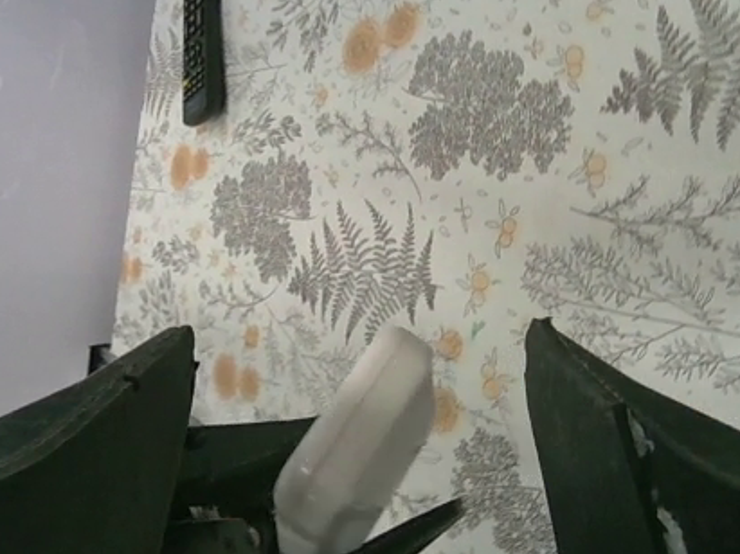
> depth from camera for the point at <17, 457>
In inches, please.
~3.2 in.
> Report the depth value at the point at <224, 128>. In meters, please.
~0.638 m.
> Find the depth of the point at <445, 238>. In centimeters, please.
~42.8 cm.
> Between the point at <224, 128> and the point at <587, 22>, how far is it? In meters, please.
~0.371 m.
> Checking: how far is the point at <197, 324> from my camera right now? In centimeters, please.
~66.3 cm.
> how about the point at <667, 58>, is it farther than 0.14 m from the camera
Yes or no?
Yes.
